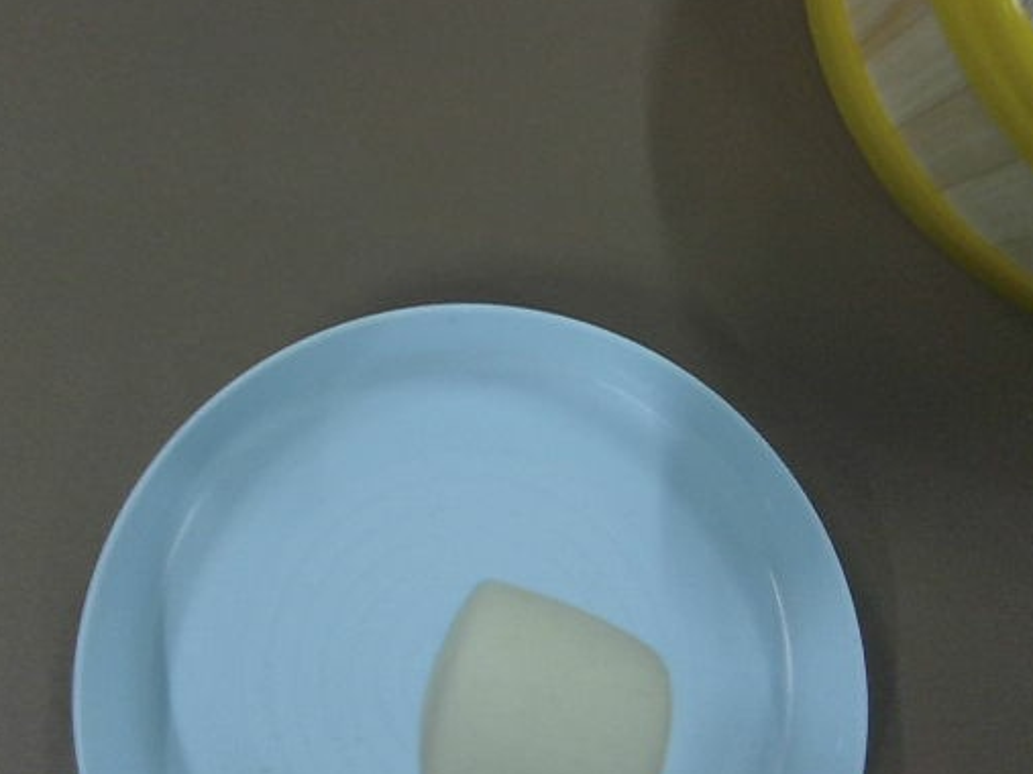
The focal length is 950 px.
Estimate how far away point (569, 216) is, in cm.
24.3
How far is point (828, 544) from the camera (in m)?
0.217
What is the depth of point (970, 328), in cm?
24.1
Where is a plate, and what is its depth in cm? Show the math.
Position in the image: (410, 457)
Opposite edges: (96, 570), (840, 570)
Span in the image = 840 - 96 = 744 px
True span ≈ 17.1 cm
Depth = focal length × true span / span in the image = 950 × 17.1 / 744 = 21.8 cm
